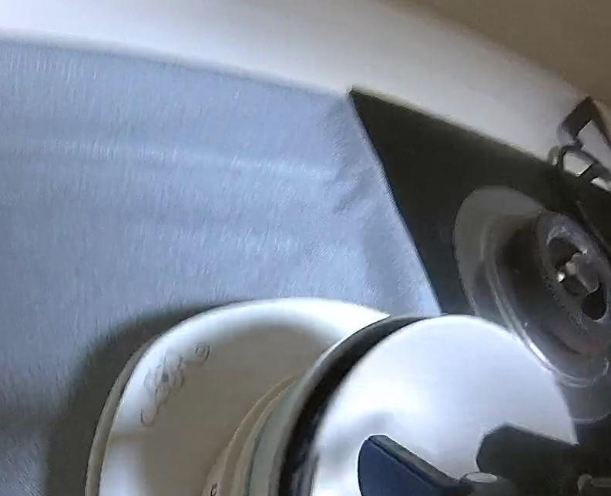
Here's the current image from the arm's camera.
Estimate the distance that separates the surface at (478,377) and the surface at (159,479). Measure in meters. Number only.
0.122
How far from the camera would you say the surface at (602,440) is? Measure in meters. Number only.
0.382
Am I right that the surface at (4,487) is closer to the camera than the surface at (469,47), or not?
Yes.
